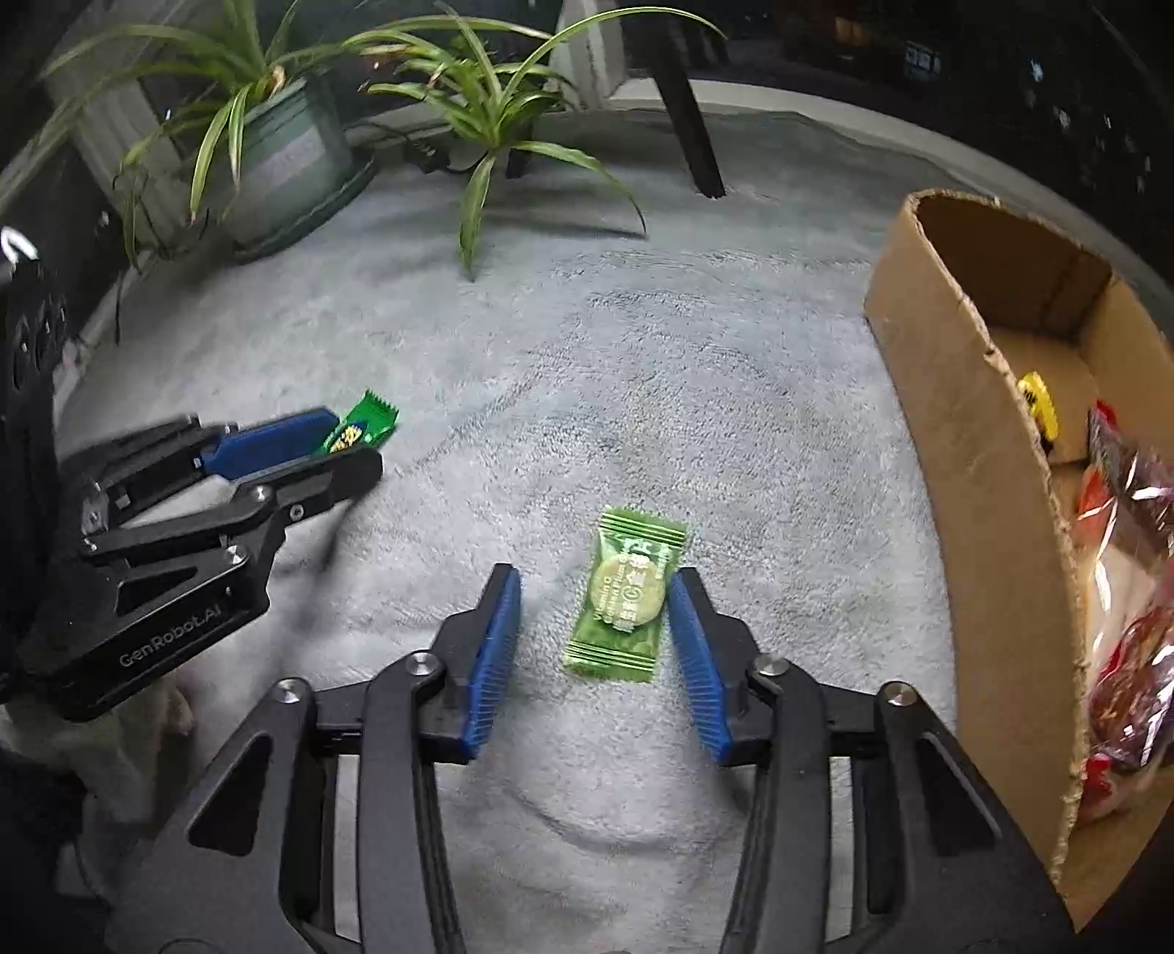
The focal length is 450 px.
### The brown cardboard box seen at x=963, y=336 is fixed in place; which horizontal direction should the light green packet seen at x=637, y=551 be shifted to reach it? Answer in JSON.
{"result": "right"}

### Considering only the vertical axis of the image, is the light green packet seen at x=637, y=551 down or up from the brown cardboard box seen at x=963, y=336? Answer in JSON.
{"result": "down"}

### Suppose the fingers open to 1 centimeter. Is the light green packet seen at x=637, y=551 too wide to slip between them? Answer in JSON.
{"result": true}

